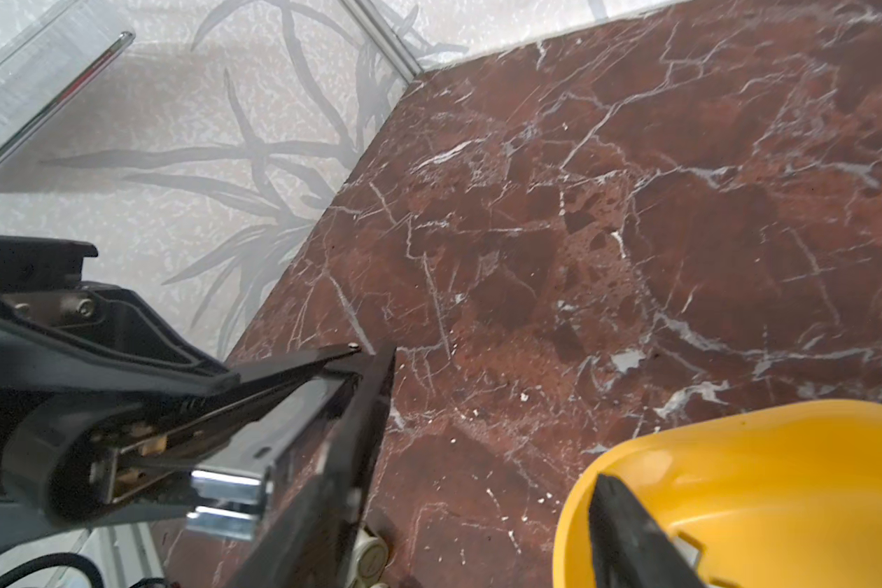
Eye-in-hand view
in-plane offset from the gripper axis to the yellow tray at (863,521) (millimetres; count right and up as positive)	177, -110
gripper approach offset of the yellow tray (millimetres)	64
